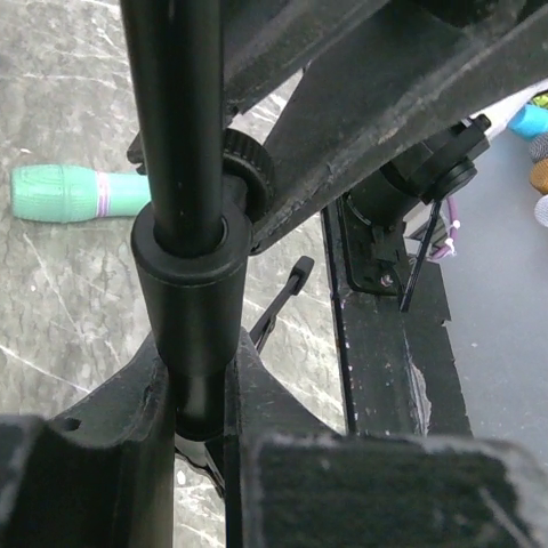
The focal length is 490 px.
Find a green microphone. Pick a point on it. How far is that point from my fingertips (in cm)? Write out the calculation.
Where the fingertips would meet: pixel (207, 335), depth ~ 14.9 cm
Green microphone: pixel (59, 193), depth ~ 36.3 cm
Ahead = object depth - fingertip depth = 36.3 - 14.9 = 21.4 cm
Right of the fingertips ~ -11.8 cm
Down from the fingertips ~ -7.9 cm
Total distance = sqrt(ahead**2 + right**2 + down**2) = sqrt(21.4**2 + (-11.8)**2 + (-7.9)**2) = 25.7 cm
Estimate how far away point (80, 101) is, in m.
0.460
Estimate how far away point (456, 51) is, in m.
0.089
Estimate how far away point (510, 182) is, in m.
0.630
